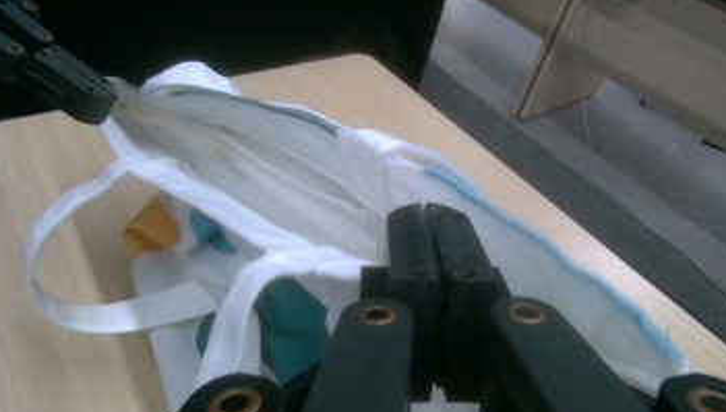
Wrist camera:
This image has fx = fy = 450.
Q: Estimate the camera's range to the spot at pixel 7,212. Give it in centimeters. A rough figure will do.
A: 40 cm.
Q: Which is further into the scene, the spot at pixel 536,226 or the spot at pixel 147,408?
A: The spot at pixel 536,226.
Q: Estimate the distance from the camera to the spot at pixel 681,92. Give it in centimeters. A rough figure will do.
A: 150 cm.
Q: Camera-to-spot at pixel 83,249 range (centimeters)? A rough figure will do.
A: 39 cm.
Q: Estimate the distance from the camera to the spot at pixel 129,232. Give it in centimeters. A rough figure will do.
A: 32 cm.
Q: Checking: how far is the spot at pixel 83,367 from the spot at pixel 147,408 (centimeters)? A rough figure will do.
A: 6 cm.
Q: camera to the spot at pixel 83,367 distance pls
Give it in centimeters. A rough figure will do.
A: 32 cm.
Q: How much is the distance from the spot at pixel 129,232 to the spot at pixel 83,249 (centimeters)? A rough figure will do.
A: 10 cm.
